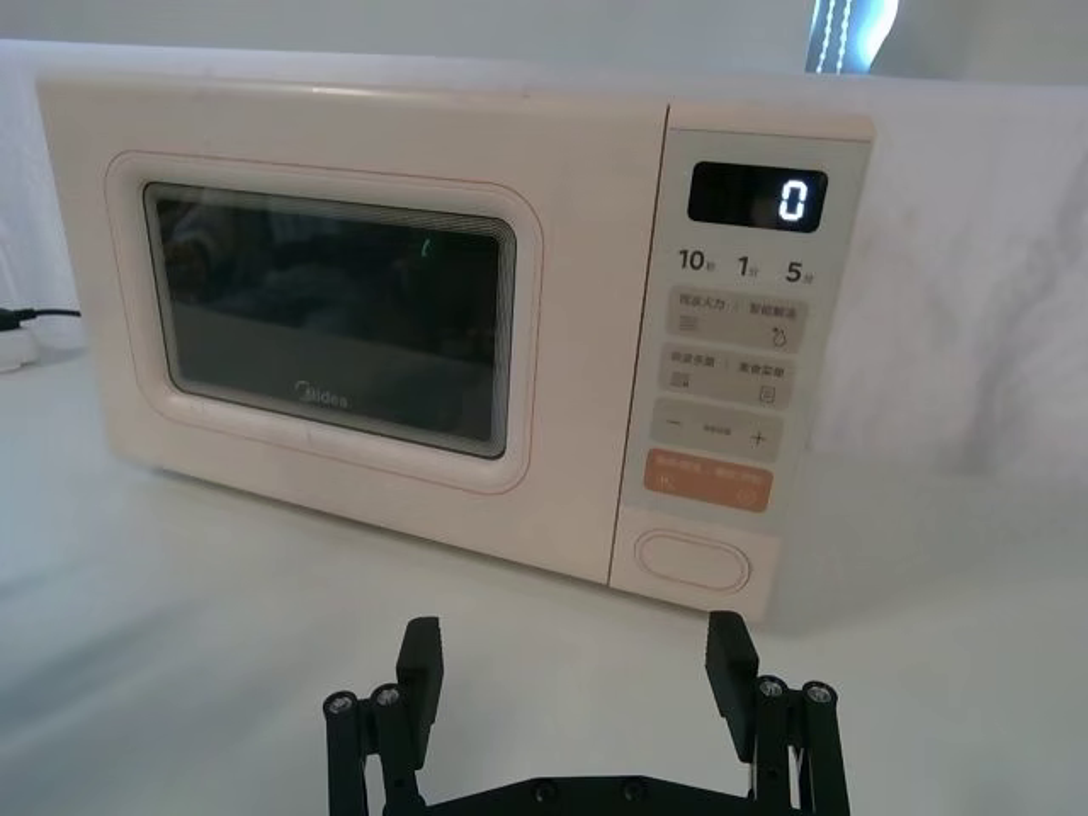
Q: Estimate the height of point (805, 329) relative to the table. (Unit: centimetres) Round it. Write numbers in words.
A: seventeen centimetres
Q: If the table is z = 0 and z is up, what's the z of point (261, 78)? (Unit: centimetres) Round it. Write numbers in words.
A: twenty-five centimetres
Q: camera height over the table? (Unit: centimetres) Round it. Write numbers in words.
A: twenty-four centimetres
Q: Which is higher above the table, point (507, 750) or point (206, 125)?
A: point (206, 125)
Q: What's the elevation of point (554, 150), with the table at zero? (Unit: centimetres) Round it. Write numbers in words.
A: twenty-three centimetres
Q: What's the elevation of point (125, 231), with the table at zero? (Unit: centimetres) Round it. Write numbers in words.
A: seventeen centimetres
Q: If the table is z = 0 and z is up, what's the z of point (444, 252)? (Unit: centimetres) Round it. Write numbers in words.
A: eighteen centimetres
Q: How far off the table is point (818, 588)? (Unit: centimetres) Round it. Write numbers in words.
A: zero centimetres
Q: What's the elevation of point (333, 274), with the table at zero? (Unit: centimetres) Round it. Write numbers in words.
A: sixteen centimetres
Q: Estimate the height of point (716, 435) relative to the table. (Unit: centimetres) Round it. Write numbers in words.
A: eleven centimetres
